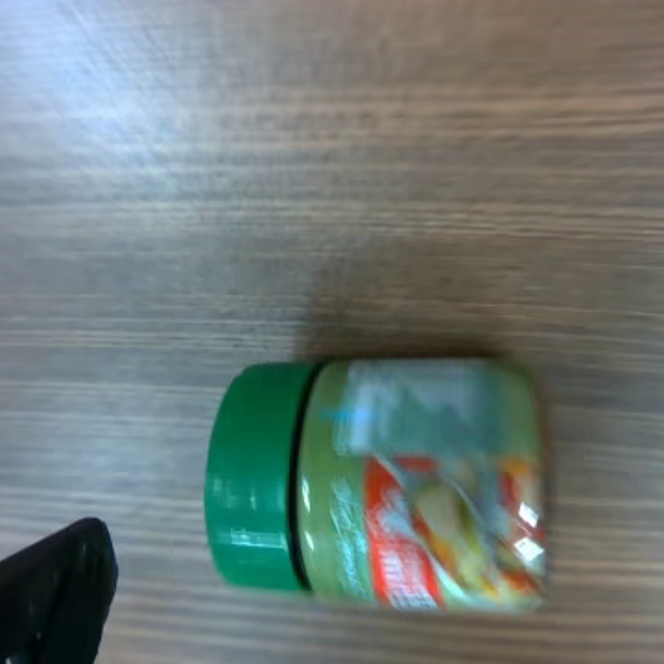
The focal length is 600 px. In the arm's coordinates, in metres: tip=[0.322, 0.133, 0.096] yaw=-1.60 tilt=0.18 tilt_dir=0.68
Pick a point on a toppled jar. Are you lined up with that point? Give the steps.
Toppled jar: pixel (379, 484)
Spot straight below the gripper: (431, 398)
Offset right in the picture ≈ -0.012 m
Offset up in the picture ≈ -0.016 m
Picture right, in the arm's axes = (cos(yaw), sin(yaw)) = (cos(-1.60), sin(-1.60)) = (-0.029, -1.000)
Picture up, in the arm's axes = (-sin(yaw), cos(yaw)) = (1.000, -0.029)
Move = offset right × picture right + offset up × picture up = -0.012 × (-0.029, -1.000) + (-0.016) × (1.000, -0.029) = (-0.016, 0.012) m
New position = tip + move = (0.322, 0.133) + (-0.016, 0.012) = (0.306, 0.145) m
Length of the move = √((-0.016)² + 0.012²) = 0.02000 m
Lined up (within 0.02 m)? 0.02000 ≥ 0.02, so no
